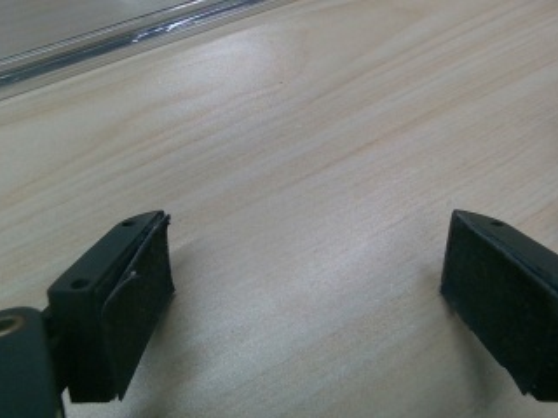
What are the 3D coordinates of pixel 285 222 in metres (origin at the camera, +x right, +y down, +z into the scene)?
(0.002, 0.004, 0.117)

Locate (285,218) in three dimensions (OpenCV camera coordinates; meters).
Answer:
(0.002, 0.003, 0.117)

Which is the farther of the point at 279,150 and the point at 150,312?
the point at 279,150

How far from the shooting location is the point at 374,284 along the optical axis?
0.11 m

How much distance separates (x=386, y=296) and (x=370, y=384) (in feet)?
0.08

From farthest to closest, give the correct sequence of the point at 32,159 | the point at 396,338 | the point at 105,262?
the point at 32,159, the point at 396,338, the point at 105,262

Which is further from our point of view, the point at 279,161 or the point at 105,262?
the point at 279,161

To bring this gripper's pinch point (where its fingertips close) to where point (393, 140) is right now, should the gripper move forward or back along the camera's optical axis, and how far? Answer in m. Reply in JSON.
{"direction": "forward", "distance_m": 0.020}

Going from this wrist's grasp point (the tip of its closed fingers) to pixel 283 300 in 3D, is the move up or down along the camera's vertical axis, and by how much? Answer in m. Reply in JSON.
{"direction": "down", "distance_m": 0.018}

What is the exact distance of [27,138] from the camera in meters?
0.13

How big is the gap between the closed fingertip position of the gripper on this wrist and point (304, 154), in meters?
0.03

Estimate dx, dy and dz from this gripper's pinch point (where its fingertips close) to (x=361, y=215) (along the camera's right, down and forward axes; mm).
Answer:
(19, -6, 5)

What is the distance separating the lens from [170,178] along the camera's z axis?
123mm

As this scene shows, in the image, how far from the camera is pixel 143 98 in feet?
0.46

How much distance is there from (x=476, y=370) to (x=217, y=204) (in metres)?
0.09

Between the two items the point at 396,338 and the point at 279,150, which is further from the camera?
the point at 279,150

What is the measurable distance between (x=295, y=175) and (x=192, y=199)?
0.03 m

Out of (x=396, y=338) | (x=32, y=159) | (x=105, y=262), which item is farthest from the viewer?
(x=32, y=159)

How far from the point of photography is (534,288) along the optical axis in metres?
0.07

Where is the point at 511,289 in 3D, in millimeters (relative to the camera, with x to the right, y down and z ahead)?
(43, 15, 70)

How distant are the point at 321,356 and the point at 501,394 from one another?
0.04 metres

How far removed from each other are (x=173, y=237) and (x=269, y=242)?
0.03 m

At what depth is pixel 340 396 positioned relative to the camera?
93mm

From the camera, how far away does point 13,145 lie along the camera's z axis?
127 millimetres

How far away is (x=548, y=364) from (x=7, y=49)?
19.9 centimetres

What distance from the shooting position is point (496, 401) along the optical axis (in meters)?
0.09

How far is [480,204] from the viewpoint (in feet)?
0.40
